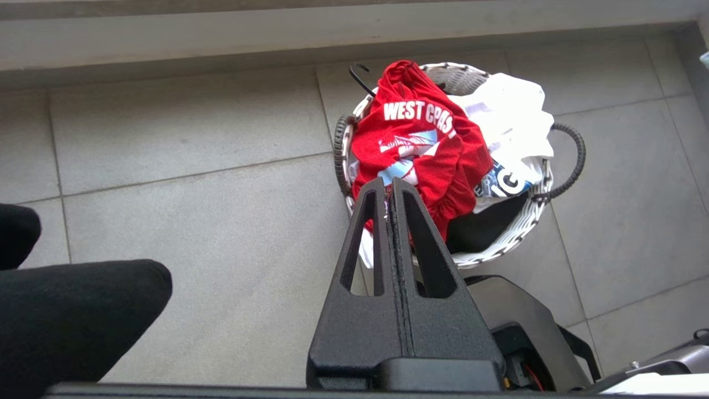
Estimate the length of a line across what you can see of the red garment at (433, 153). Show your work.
Physical span ≈ 20.2 cm
Opposite edges: (361, 119), (483, 176)
Apparent span = √((483 − 361)² + (176 − 119)²) = 135 px
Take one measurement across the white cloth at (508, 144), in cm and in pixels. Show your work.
Physical span ≈ 21.6 cm
Opposite edges: (493, 75), (519, 193)
Apparent span = √((519 − 493)² + (193 − 75)²) = 121 px
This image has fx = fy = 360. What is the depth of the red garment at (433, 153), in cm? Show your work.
Distance from the camera = focal length × physical span / apparent span = 360 × 20.2 / 135 = 53.9 cm
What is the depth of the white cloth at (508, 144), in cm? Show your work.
Distance from the camera = focal length × physical span / apparent span = 360 × 21.6 / 121 = 64.3 cm
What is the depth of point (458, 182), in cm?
49.9
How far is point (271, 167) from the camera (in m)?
0.873
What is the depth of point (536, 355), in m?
0.682
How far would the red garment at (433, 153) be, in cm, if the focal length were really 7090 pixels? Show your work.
Distance from the camera = focal length × physical span / apparent span = 7090 × 20.2 / 135 = 1060.9 cm
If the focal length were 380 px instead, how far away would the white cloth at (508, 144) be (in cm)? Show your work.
Distance from the camera = focal length × physical span / apparent span = 380 × 21.6 / 121 = 67.8 cm
